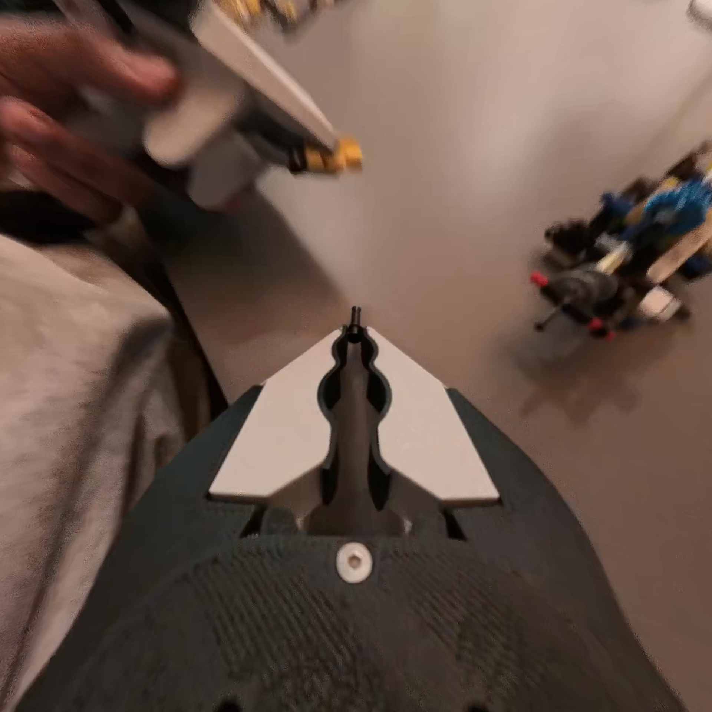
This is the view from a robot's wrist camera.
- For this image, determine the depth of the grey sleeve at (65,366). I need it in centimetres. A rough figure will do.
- 10 cm.
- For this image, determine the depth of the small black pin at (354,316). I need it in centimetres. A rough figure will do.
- 16 cm.
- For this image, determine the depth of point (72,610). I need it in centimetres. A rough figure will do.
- 9 cm.
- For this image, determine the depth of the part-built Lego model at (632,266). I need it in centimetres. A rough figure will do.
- 14 cm.
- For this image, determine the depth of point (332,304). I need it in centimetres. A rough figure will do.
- 17 cm.
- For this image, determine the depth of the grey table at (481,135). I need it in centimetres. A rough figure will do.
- 22 cm.
